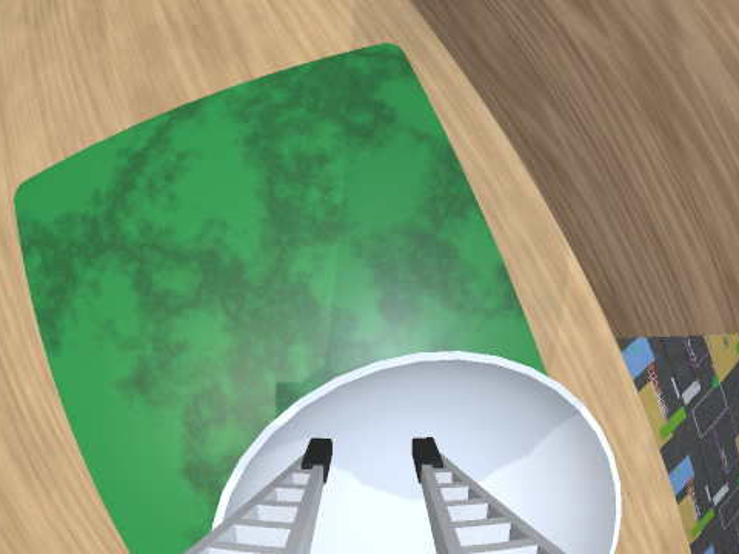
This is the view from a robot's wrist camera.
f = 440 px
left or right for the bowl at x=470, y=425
Right
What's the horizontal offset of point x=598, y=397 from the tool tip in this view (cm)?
Right: 12.7 centimeters
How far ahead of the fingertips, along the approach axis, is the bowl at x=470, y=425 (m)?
0.047 meters
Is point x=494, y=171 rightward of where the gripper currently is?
Yes
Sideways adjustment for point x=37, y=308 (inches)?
Left: 6.9 inches
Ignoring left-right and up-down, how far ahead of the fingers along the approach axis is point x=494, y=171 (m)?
0.080 meters
